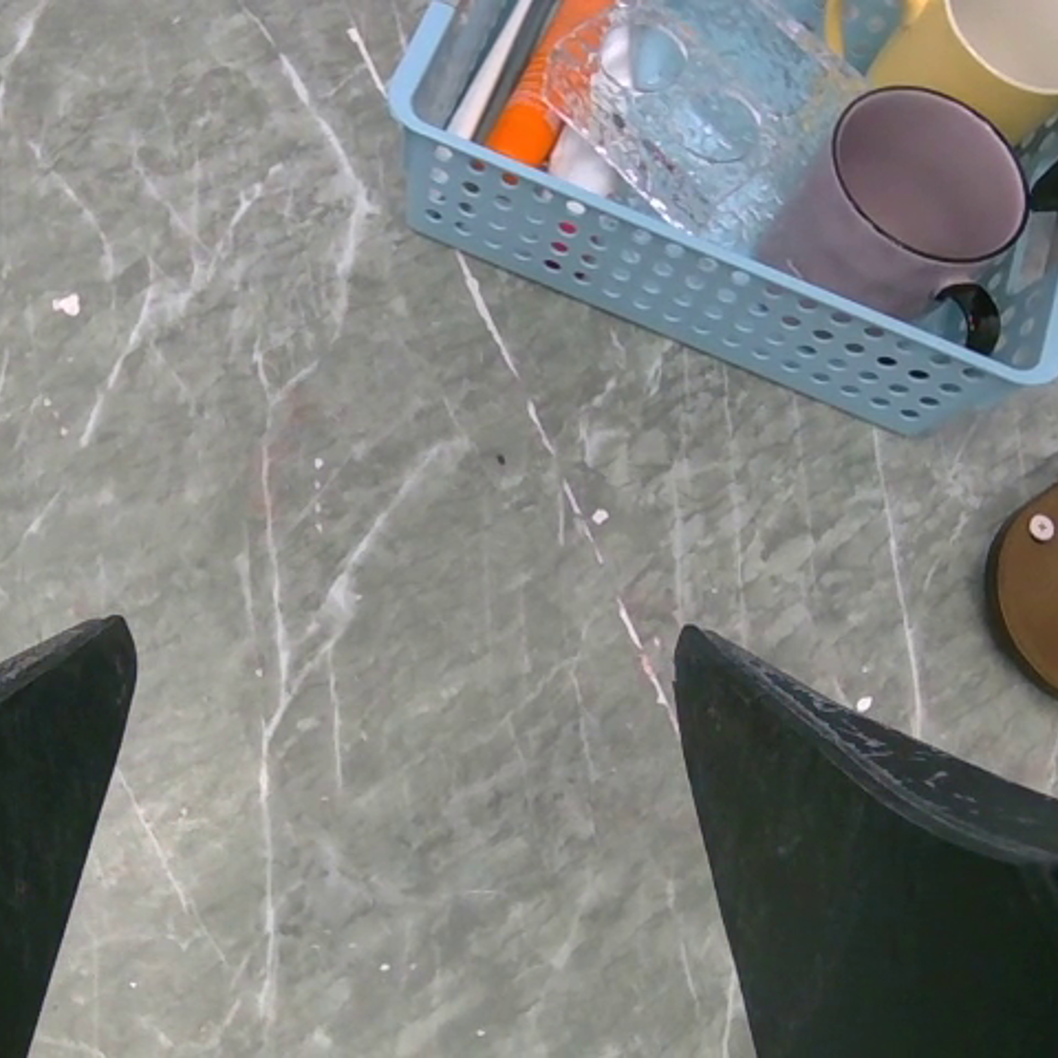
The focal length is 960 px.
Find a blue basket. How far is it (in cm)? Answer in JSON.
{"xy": [884, 369], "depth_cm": 40.7}
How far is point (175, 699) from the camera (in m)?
0.388
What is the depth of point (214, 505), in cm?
41.2
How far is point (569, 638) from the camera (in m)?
0.413
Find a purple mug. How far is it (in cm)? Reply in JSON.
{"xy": [904, 210], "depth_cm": 39.9}
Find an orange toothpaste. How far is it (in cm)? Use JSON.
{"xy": [527, 126], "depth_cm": 44.5}
